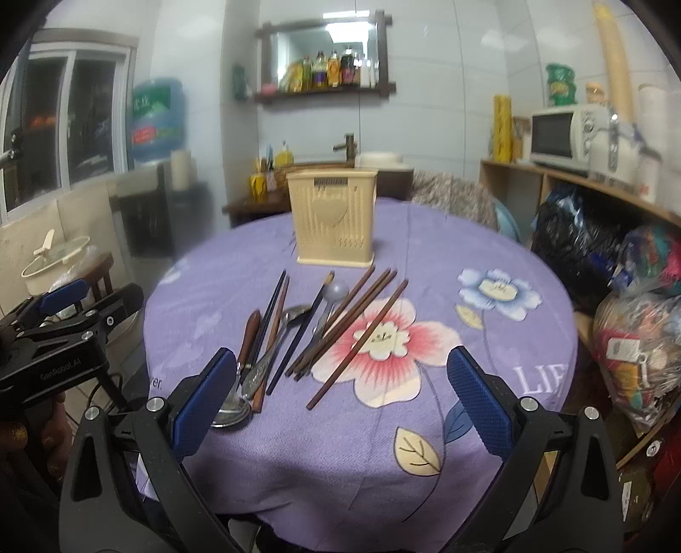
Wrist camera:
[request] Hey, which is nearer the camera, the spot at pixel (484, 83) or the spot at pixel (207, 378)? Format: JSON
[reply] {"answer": "spot at pixel (207, 378)"}
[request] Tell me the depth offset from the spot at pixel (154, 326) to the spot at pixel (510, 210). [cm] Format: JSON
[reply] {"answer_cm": 94.4}
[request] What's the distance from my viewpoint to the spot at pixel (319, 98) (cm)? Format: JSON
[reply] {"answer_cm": 119.6}
